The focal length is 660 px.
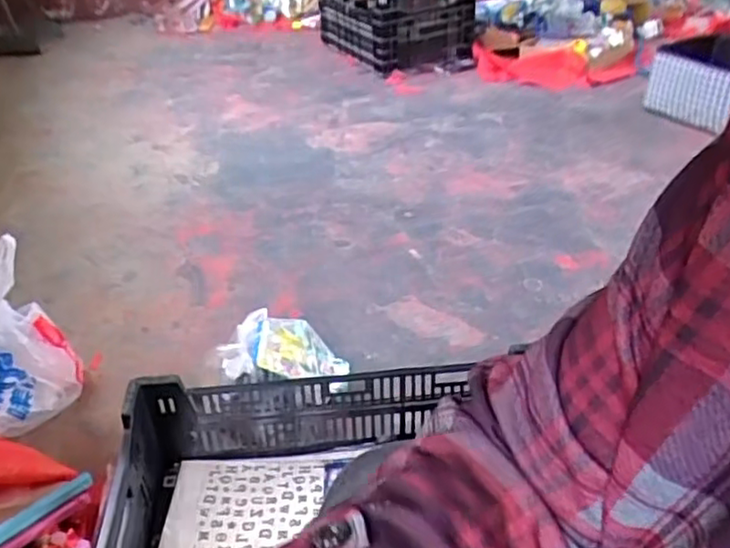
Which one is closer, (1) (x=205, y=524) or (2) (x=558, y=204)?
(1) (x=205, y=524)

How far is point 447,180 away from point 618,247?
0.465 meters

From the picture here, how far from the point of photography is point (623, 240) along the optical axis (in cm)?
154.0

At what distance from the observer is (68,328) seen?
1286mm

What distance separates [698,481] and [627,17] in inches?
104.01

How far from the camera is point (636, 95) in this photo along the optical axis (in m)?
2.222

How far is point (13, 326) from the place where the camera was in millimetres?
1090

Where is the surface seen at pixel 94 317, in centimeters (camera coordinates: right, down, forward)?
(-55.7, 8.9, 132.8)

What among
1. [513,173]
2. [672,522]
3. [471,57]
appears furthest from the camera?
[471,57]

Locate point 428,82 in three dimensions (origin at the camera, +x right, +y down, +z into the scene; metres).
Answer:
(0.219, -0.667, 2.321)

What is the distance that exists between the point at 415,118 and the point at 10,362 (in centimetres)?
143.2

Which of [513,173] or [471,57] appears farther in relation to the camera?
[471,57]

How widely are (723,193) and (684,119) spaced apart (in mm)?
2002

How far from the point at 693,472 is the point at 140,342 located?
117.2 cm

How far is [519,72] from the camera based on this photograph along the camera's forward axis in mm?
2303

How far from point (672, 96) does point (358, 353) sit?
4.575 ft

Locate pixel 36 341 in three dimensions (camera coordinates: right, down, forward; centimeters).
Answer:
(-57.2, 11.7, 111.4)

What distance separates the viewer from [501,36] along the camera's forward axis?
239.5cm

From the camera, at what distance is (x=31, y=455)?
3.137 feet

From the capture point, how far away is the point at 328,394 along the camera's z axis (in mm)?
945

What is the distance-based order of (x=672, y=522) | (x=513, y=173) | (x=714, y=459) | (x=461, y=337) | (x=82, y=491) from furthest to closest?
(x=513, y=173)
(x=461, y=337)
(x=82, y=491)
(x=672, y=522)
(x=714, y=459)

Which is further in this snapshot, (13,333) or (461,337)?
(461,337)

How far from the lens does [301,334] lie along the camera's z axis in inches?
42.15
